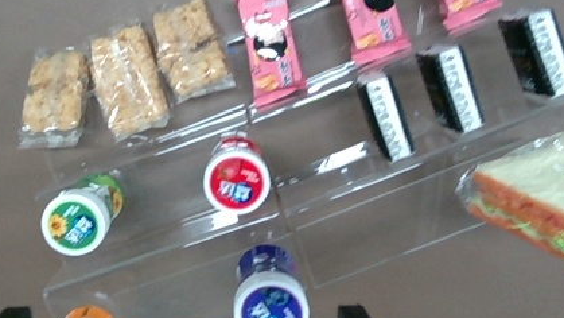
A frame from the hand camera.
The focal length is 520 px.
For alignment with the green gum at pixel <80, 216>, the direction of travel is left.
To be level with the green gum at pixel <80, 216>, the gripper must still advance twenty-eight centimetres.
